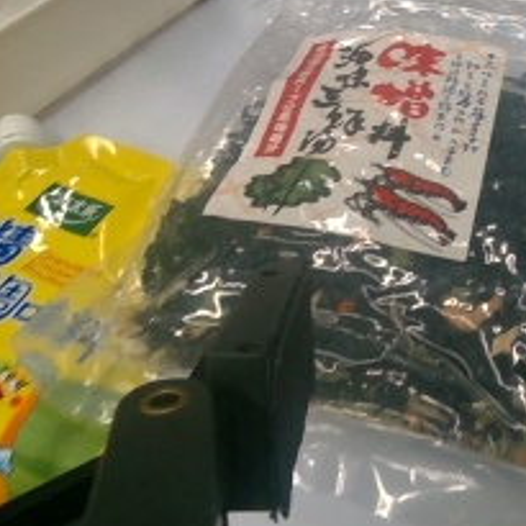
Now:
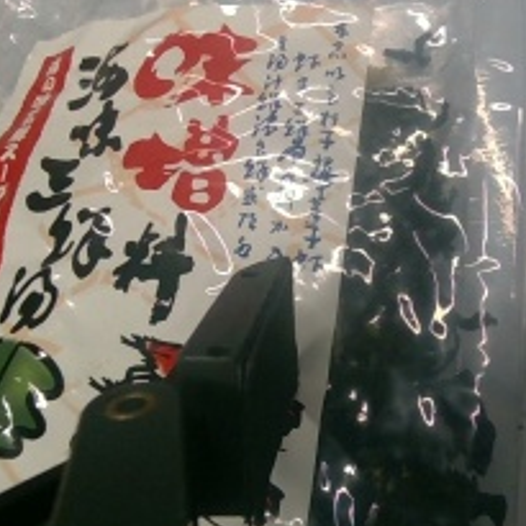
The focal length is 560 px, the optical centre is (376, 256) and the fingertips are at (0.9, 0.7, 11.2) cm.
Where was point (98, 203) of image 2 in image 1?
[357, 107]
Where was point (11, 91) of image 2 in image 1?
[293, 54]
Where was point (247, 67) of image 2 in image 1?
[440, 63]
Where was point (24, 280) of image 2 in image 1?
[313, 135]
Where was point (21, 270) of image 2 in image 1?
[310, 131]
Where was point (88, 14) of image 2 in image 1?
[340, 27]
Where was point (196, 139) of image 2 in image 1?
[412, 88]
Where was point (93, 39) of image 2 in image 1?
[347, 38]
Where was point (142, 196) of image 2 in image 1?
[382, 107]
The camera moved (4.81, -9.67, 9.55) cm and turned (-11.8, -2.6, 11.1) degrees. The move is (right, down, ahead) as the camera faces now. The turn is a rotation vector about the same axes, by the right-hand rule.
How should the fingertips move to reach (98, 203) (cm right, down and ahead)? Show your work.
Match in image 1: (357, 107)
Lens distortion: small
With the camera's turn undone = (357, 107) rotated by (11.8, 2.6, -11.1) degrees = (340, -20)
Parallax in x = 340 - 98 = 242 px
Pixels from centre = 340 - 376 = -36 px
Depth = (focal length · move right - pixels from centre · move ahead) / parallax = (560 · 4.81 - (-36) · 9.55) / 242 = (2693.6 - (-343.8)) / 242 = 3037.4 / 242 = 12.6 cm
Right of the camera = (x - centre x) · depth / focal length = (98 - 376) · 12.6 / 560 = -6.3 cm
Down from the camera = (y - centre y) · depth / focal length = (203 - 256) · 12.6 / 560 = -1.2 cm
Offset = (right, down, depth) - fingertips = (-6.3, -1.2, 12.6) - (0.9, 0.7, 11.2) = (-7.2, -1.9, 1.4) cm
Between the fingers? no
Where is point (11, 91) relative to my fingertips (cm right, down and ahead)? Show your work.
Match in image 1: (293, 54)
Lens distortion: small
With the camera's turn undone = (293, 54) rotated by (11.8, 2.6, -11.1) degrees = (259, -66)
Parallax in x = 259 - 11 = 248 px
Pixels from centre = 259 - 376 = -117 px
Depth = (focal length · move right - pixels from centre · move ahead) / parallax = (560 · 4.81 - (-117) · 9.55) / 248 = (2693.6 - (-1117.35)) / 248 = 3810.95 / 248 = 15.4 cm
Right of the camera = (x - centre x) · depth / focal length = (11 - 376) · 15.4 / 560 = -10.0 cm
Down from the camera = (y - centre y) · depth / focal length = (91 - 256) · 15.4 / 560 = -4.5 cm
Offset = (right, down, depth) - fingertips = (-10.0, -4.5, 15.4) - (0.9, 0.7, 11.2) = (-10.9, -5.2, 4.2) cm
Between the fingers? no
